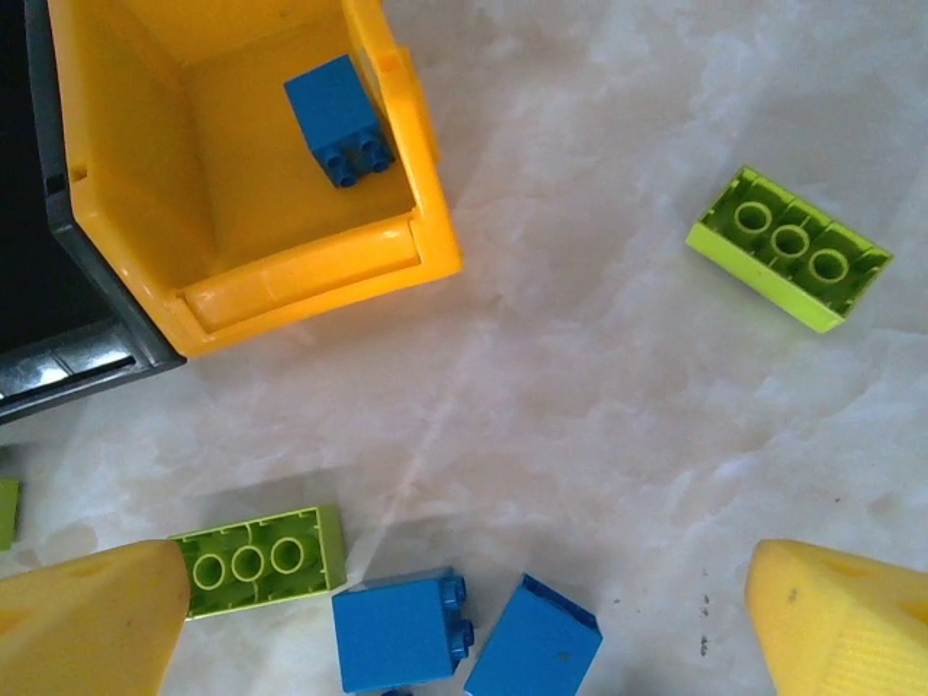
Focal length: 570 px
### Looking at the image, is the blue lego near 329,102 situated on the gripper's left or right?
Left.

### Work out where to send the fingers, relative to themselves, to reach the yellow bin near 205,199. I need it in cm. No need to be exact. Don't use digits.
Left by twelve centimetres, up by two centimetres and forward by twenty-one centimetres.

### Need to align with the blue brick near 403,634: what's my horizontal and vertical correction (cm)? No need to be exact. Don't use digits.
Left by two centimetres and down by ten centimetres.

